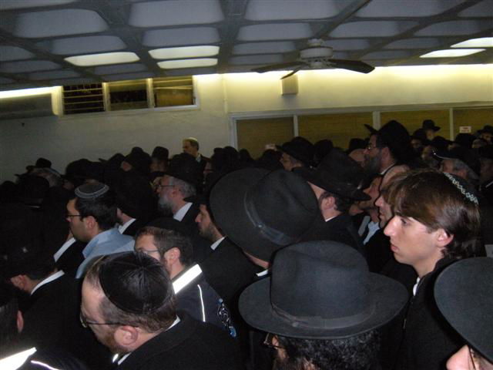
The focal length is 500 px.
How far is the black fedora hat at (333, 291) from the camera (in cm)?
103.0
